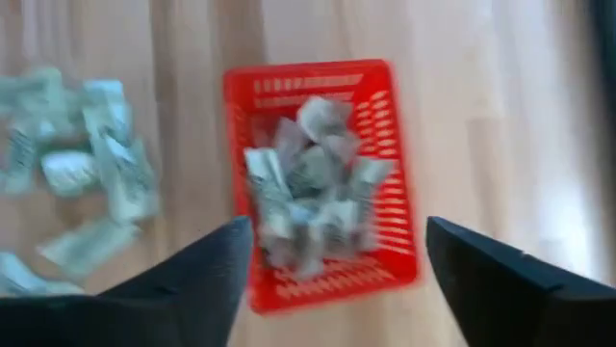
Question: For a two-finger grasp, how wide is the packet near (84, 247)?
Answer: 3.1 centimeters

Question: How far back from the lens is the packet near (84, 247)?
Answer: Roughly 21.7 centimeters from the viewpoint.

